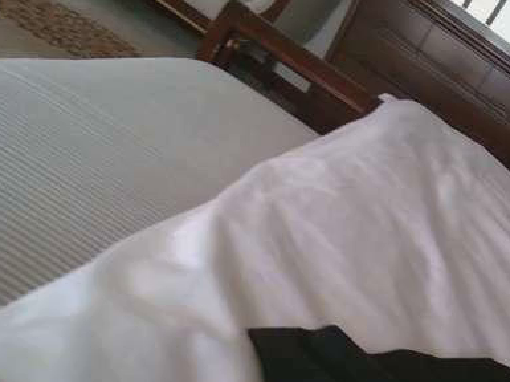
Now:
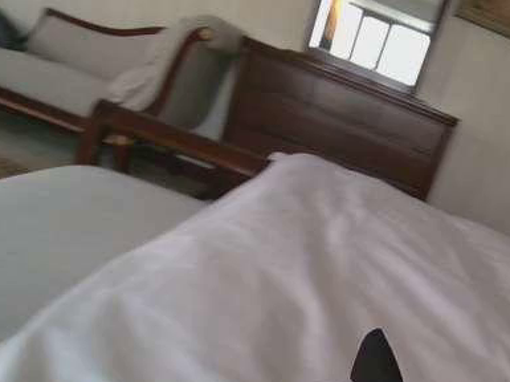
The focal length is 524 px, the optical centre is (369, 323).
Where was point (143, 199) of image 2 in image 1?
[255, 109]
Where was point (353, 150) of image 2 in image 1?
[449, 107]
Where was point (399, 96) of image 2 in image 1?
[509, 61]
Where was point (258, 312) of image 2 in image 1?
[392, 249]
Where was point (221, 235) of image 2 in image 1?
[350, 167]
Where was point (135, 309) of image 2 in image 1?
[293, 219]
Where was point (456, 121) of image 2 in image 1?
out of view
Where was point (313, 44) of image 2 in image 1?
out of view
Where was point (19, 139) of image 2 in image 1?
[129, 17]
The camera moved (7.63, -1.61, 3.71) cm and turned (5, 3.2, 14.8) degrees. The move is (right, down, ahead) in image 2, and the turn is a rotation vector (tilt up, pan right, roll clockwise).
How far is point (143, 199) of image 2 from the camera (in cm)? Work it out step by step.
Same point in image 1: (255, 109)
Lens distortion: small
Corrected for the turn = (255, 109) rotated by (-5, -3.2, -14.8) degrees = (183, 196)
Parallax in x = 183 − 143 = 40 px
Pixels from centre = 183 − 369 = -186 px
Depth = (focal length × move right − pixels from centre × move ahead) ÷ parallax = (524 × 7.63 − (-186) × 3.71) ÷ 40 = (3998.12 − (-690.06)) ÷ 40 = 4688.18 ÷ 40 = 117.2 cm
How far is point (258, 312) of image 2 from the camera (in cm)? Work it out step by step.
Same point in image 1: (392, 249)
Lens distortion: small
Corrected for the turn = (392, 249) rotated by (-5, -3.2, -14.8) degrees = (349, 295)
Parallax in x = 349 − 258 = 91 px
Pixels from centre = 349 − 369 = -20 px
Depth = (focal length × move right − pixels from centre × move ahead) ÷ parallax = (524 × 7.63 − (-20) × 3.71) ÷ 91 = (3998.12 − (-74.2)) ÷ 91 = 4072.32 ÷ 91 = 44.8 cm
